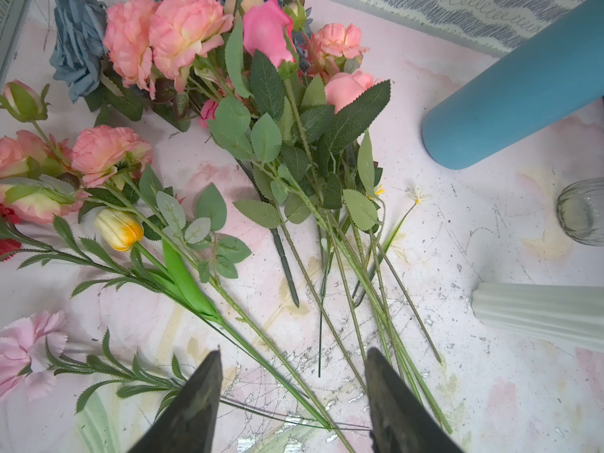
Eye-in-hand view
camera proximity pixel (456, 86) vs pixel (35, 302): pixel (35, 302)
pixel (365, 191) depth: 269 millimetres
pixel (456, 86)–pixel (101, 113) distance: 514 millimetres
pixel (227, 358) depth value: 280 millimetres
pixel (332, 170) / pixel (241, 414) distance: 260 millimetres
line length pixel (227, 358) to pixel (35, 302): 194 millimetres
